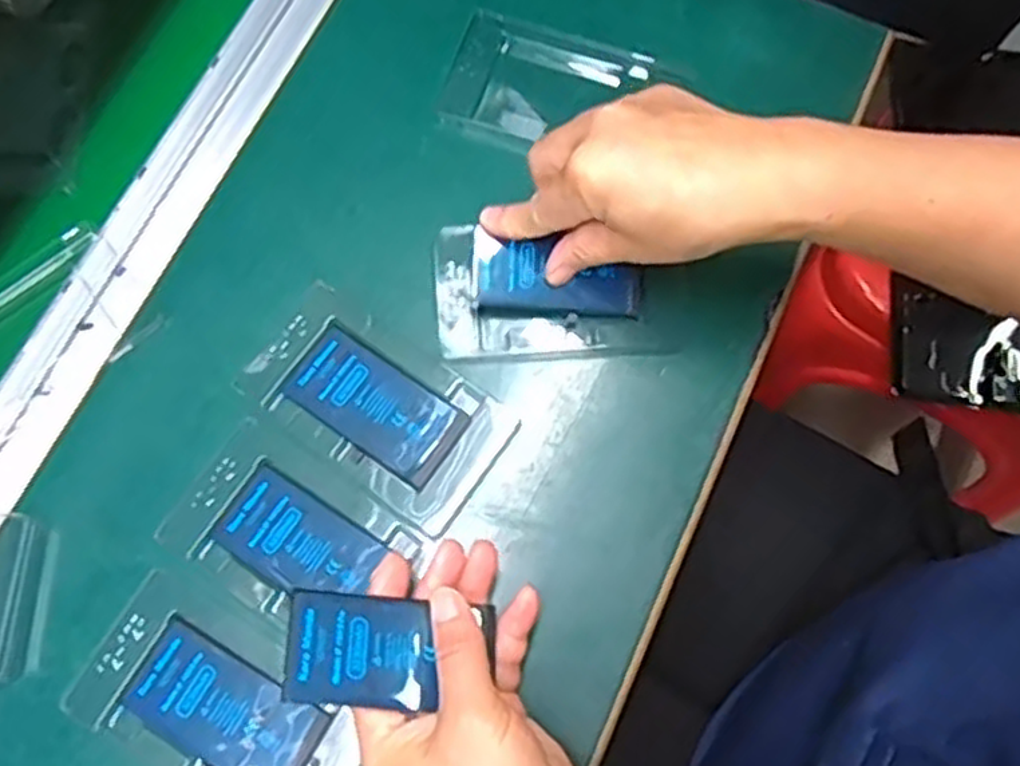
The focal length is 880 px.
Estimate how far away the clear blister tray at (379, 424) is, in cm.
43.2
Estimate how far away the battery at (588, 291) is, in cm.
44.5
